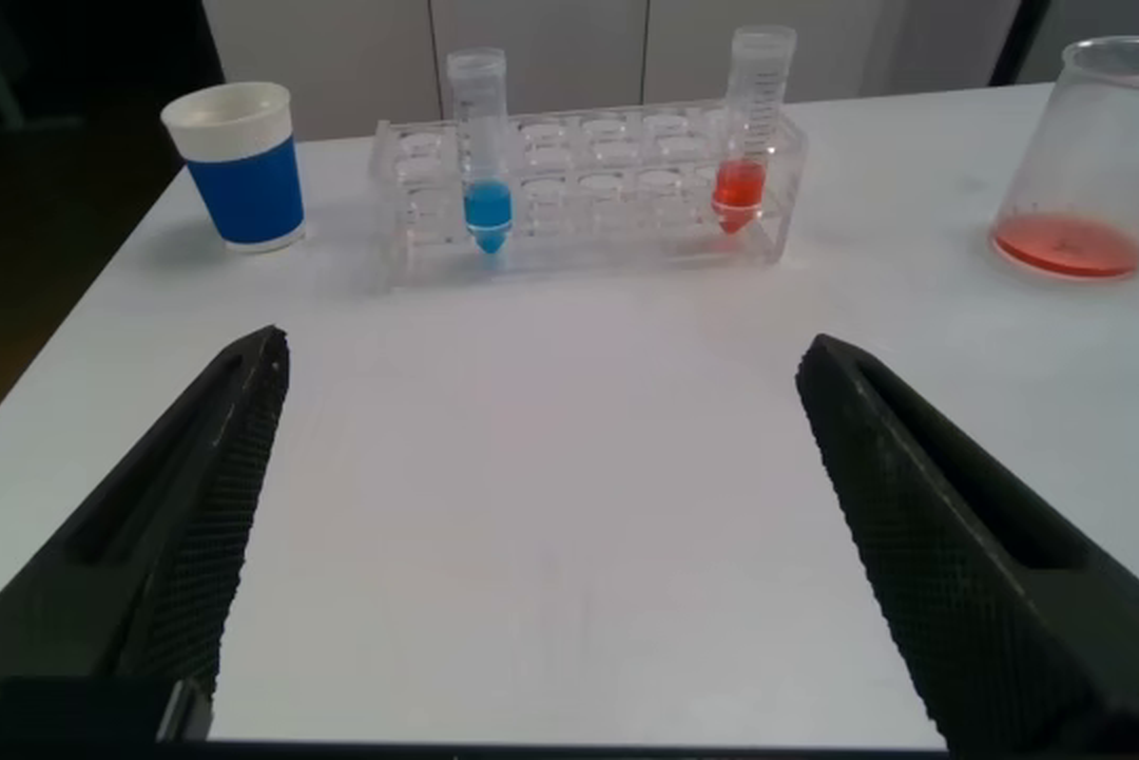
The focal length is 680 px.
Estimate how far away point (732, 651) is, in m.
0.230
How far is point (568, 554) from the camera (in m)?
0.265
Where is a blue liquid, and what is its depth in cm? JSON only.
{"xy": [488, 212], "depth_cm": 39.5}
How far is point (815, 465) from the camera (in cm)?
28.9
